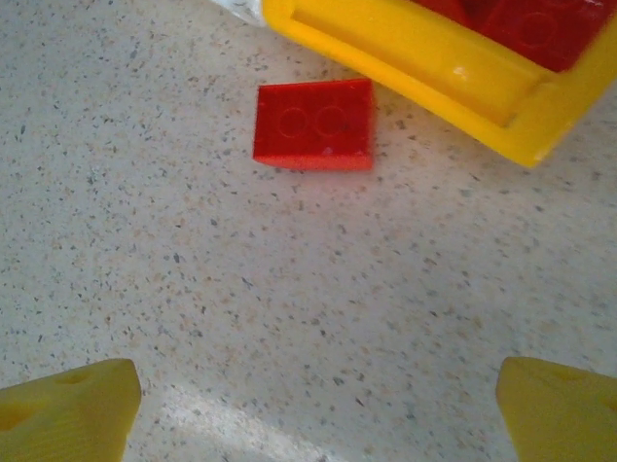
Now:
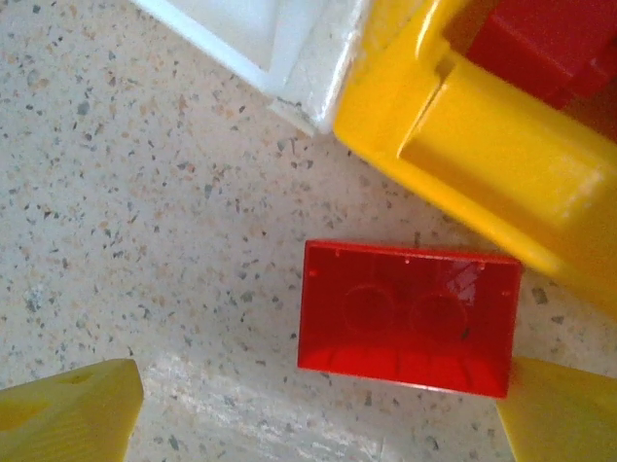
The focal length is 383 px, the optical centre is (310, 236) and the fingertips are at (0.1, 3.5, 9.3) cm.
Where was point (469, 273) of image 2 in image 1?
[343, 91]
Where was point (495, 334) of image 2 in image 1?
[359, 123]
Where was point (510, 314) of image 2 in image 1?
[367, 111]
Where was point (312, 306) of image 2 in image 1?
[263, 124]
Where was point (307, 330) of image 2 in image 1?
[260, 137]
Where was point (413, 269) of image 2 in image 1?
[311, 92]
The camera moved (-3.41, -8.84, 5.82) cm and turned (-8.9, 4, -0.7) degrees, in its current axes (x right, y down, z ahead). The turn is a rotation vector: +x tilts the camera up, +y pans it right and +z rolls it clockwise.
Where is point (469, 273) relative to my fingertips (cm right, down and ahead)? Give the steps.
In image 1: (343, 91)
Lens distortion: small
With the camera's turn undone = (343, 91) rotated by (8.9, -4, 0.7) degrees = (320, 19)
Disparity in y = 19 - 273 = -254 px
Pixels from centre = 19 - 236 = -217 px
Depth = (focal length * move down - pixels from centre * move ahead) / disparity = (383 * (-8.84) - (-217) * 5.82) / (-254) = (-3385.72 - (-1262.94)) / (-254) = -2122.78 / (-254) = 8.4 cm
Right of the camera = (x - centre x) * depth / focal length = (469 - 310) * 8.4 / 383 = 3.5 cm
Down from the camera = (y - centre y) * depth / focal length = (273 - 236) * 8.4 / 383 = 0.8 cm
Offset = (right, down, depth) - fingertips = (3.5, 0.8, 8.4) - (0.1, 3.5, 9.3) = (3.4, -2.7, -0.9) cm
Would closing now pinch that exact spot? no
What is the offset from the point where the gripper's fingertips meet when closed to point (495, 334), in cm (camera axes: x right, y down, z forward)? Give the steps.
In image 1: (359, 123)
Lens distortion: small
With the camera's turn undone = (359, 123) rotated by (8.9, -4, 0.7) degrees = (336, 56)
Disparity in y = 56 - 334 = -278 px
Pixels from centre = 56 - 236 = -180 px
Depth = (focal length * move down - pixels from centre * move ahead) / disparity = (383 * (-8.84) - (-180) * 5.82) / (-278) = (-3385.72 - (-1047.6)) / (-278) = -2338.12 / (-278) = 8.4 cm
Right of the camera = (x - centre x) * depth / focal length = (495 - 310) * 8.4 / 383 = 4.1 cm
Down from the camera = (y - centre y) * depth / focal length = (334 - 236) * 8.4 / 383 = 2.1 cm
Offset = (right, down, depth) - fingertips = (4.1, 2.1, 8.4) - (0.1, 3.5, 9.3) = (4.0, -1.4, -0.9) cm
Would closing now pinch that exact spot? maybe
